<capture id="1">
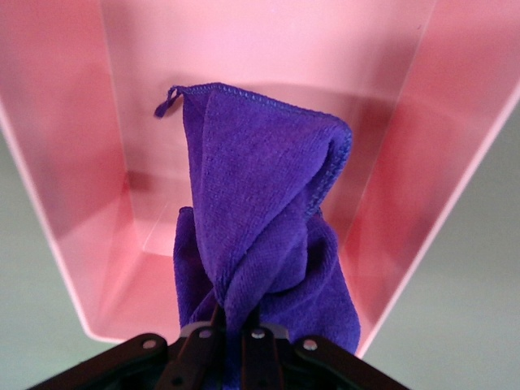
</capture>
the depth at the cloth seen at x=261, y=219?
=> 0.137 m
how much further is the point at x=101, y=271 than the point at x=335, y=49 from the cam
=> 0.056 m
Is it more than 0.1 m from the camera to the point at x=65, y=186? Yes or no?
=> Yes
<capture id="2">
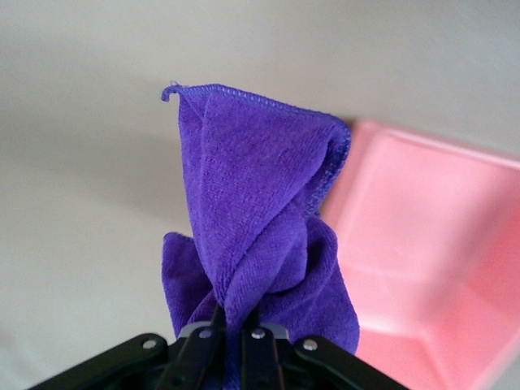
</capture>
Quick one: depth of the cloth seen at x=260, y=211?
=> 0.133 m
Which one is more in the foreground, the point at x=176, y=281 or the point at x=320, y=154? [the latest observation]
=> The point at x=320, y=154
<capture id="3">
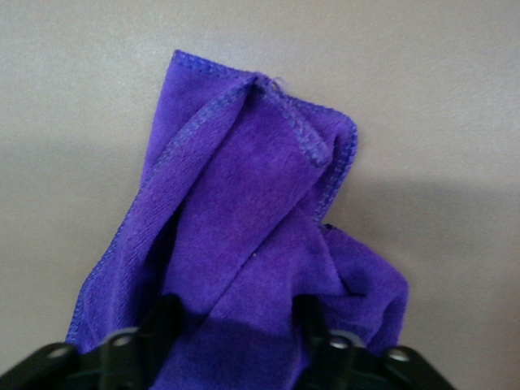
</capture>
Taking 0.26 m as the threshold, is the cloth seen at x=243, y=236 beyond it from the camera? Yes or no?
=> No
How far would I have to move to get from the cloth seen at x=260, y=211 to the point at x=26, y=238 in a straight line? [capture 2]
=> 0.454 m
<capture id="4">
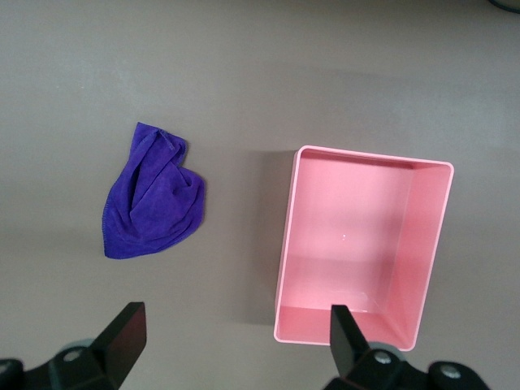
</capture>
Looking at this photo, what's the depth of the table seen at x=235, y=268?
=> 0.595 m
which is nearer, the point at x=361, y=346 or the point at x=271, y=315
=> The point at x=361, y=346
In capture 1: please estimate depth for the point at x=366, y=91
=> 0.236 m
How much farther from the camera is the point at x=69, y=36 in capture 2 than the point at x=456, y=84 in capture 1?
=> 0.153 m
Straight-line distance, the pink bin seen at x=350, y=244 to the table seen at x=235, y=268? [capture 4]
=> 0.219 m
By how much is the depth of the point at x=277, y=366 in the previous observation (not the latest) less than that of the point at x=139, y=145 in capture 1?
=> 0.148 m
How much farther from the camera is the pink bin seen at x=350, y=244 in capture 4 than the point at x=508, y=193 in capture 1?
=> 0.306 m
